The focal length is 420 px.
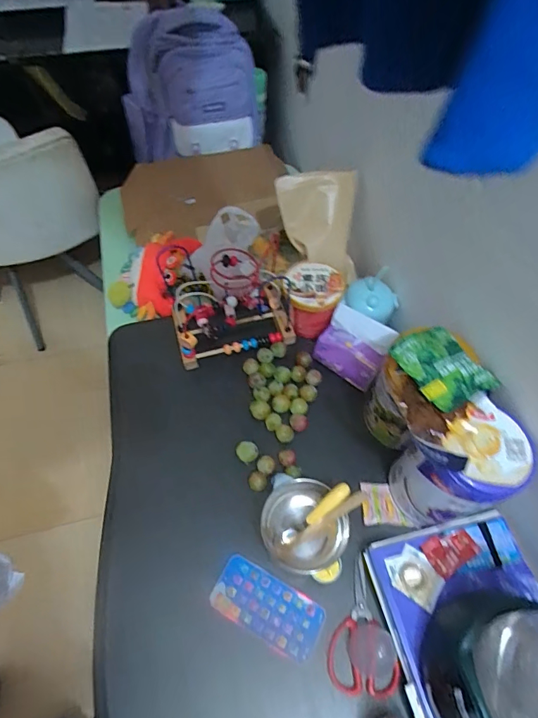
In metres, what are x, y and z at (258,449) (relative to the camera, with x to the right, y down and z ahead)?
(-0.018, 0.153, 0.704)

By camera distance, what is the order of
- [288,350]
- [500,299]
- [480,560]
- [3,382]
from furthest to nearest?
[3,382] > [500,299] > [288,350] > [480,560]

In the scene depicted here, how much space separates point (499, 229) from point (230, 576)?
1.04 meters

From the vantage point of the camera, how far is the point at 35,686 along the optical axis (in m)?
0.97

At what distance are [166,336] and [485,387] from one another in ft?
1.85

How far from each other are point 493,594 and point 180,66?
1.39 m

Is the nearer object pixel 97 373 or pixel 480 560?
pixel 480 560

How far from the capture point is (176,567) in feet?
2.12

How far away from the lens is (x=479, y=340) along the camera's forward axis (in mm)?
1244

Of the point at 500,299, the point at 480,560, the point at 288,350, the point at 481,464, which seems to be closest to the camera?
the point at 481,464

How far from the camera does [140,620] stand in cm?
61.1

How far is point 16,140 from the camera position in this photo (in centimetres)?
98.5

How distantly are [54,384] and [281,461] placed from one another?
105.2 centimetres

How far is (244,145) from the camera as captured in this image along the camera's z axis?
1.33 m

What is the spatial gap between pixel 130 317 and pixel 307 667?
0.73m

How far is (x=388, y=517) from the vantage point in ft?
2.18

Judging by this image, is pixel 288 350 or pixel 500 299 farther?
pixel 500 299

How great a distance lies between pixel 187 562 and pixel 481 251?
1.05m

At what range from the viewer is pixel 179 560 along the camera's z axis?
0.65 metres

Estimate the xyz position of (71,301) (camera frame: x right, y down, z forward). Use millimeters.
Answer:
(-706, -207, 1491)

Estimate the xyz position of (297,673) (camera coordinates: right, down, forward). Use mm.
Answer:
(38, 418, 555)

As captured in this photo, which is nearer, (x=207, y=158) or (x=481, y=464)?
(x=481, y=464)

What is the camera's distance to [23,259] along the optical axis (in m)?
1.21
